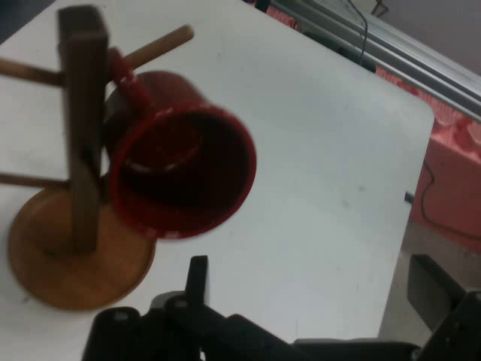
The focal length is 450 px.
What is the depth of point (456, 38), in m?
1.027
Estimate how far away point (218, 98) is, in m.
0.662
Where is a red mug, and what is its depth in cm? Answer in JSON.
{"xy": [181, 152], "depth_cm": 38.3}
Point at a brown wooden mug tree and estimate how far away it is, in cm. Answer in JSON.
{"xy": [74, 256], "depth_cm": 48.5}
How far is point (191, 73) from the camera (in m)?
0.672
